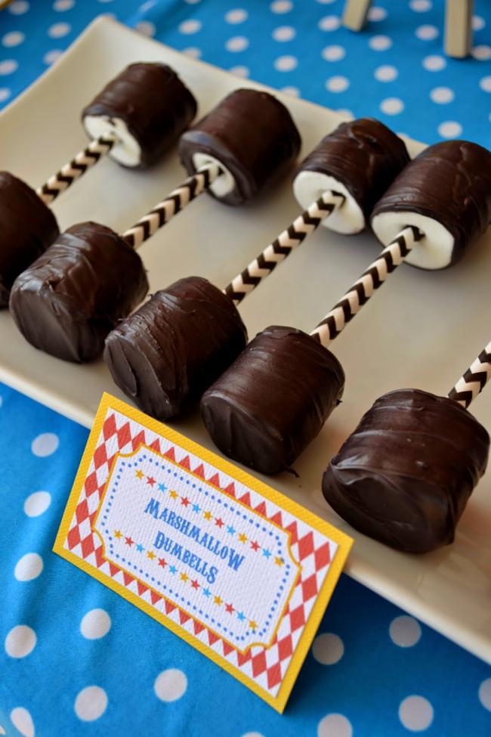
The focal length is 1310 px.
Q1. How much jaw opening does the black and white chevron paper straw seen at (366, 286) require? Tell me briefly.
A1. Roughly 0.006 m.

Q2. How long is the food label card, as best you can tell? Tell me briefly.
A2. Best guess, 0.085 m.

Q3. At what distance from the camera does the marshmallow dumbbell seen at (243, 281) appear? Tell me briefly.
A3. Around 0.433 m.

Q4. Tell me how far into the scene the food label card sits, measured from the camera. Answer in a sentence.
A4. That's 0.375 m.

